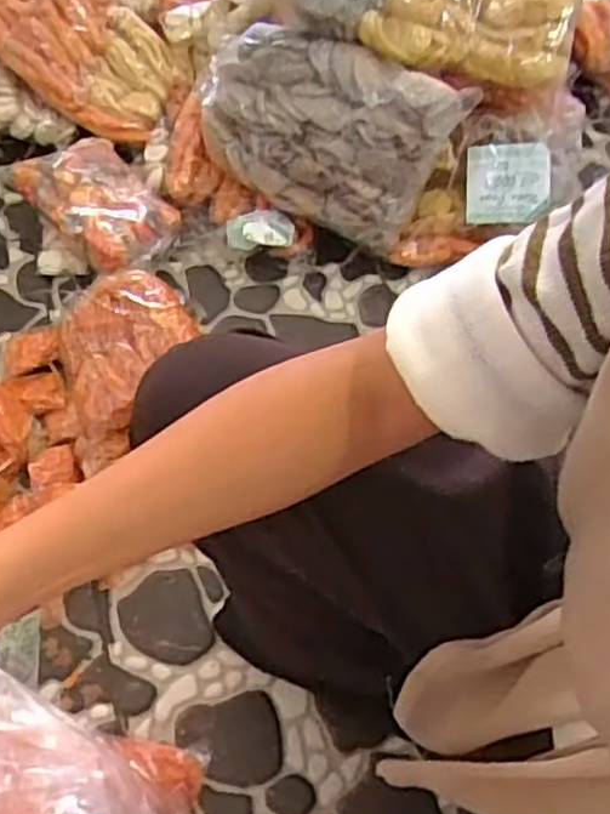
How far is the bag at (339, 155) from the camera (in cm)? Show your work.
Edges: (209, 64), (435, 168)
True size ≈ 28.3 cm
Size in the image = √((435 - 209)² + (168 - 64)²) = 249 px
Focal length ≈ 790 px
Depth = focal length · true size / size in the image = 790 · 28.3 / 249 = 89.8 cm
